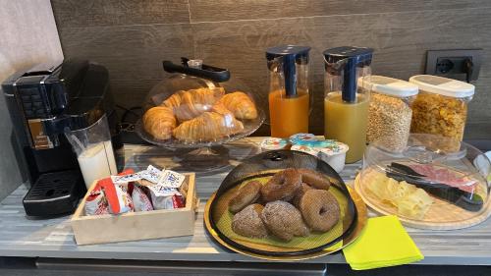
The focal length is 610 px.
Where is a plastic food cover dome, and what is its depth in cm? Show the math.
Location: (197, 107)
Edge pixels: (143, 110), (256, 105)
Size in the image = √((256 - 143)² + (110 - 105)²) = 113 px
True size ≈ 26.1 cm
Distance = focal length × true size / size in the image = 610 × 26.1 / 113 = 140.9 cm
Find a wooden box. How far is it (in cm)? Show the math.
Location: (136, 222)
Edge pixels: (74, 231), (194, 213)
Size in the image = √((194 - 74)² + (231 - 213)²) = 121 px
True size ≈ 23.9 cm
Distance = focal length × true size / size in the image = 610 × 23.9 / 121 = 120.5 cm
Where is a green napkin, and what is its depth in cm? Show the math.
Location: (382, 246)
Edge pixels: (344, 252), (411, 240)
Size in the image = √((411 - 344)² + (252 - 240)²) = 68 px
True size ≈ 12.9 cm
Distance = focal length × true size / size in the image = 610 × 12.9 / 68 = 115.7 cm
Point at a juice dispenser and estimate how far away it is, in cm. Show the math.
Location: (347, 97)
Edge pixels: (346, 46), (349, 162)
Size in the image = √((349 - 346)² + (162 - 46)²) = 116 px
True size ≈ 26.7 cm
Distance = focal length × true size / size in the image = 610 × 26.7 / 116 = 140.4 cm
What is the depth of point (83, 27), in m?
1.571
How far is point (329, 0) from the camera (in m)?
1.468
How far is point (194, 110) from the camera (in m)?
1.383
